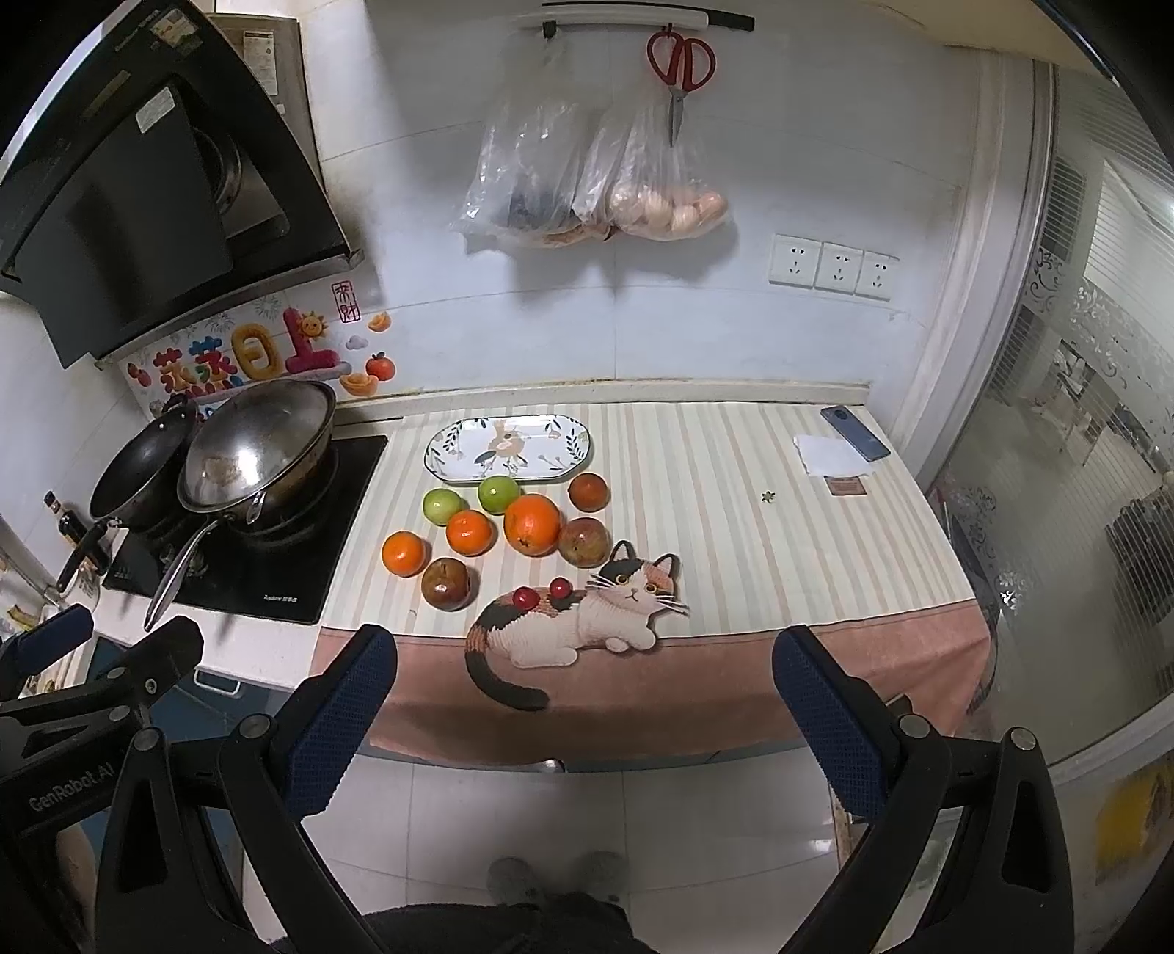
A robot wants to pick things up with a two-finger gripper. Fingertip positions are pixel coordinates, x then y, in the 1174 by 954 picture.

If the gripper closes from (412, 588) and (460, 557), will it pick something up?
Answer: No

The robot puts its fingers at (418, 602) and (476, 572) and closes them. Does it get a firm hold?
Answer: Yes

